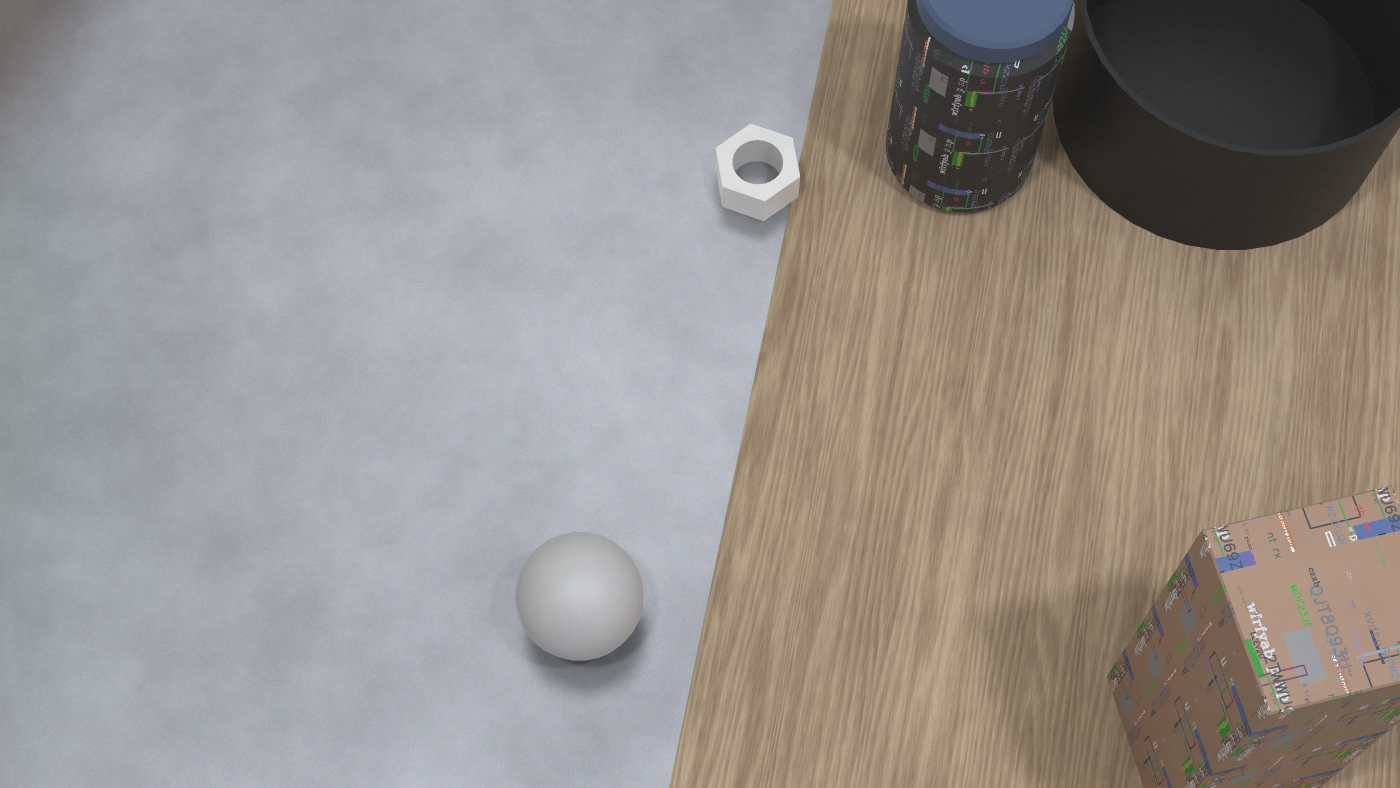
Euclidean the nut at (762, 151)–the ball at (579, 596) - 264 mm
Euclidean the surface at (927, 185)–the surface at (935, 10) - 126 mm
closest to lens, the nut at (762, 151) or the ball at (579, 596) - The ball
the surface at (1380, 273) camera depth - 996 mm
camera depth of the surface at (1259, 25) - 1050 mm
